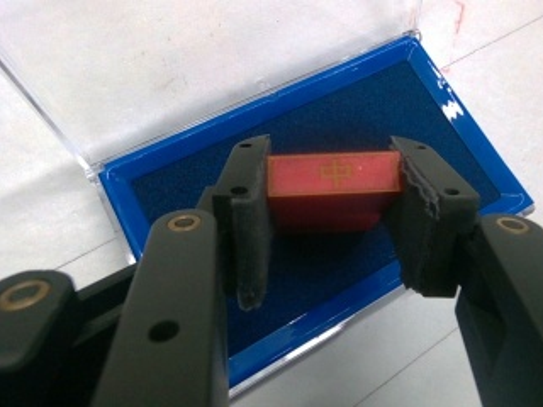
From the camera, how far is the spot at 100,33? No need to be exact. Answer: ~163 mm
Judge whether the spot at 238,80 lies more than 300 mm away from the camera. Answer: No
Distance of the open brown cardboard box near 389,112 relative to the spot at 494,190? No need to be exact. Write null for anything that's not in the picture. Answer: null
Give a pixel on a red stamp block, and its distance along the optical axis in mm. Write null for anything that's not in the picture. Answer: 335,192, 93 mm
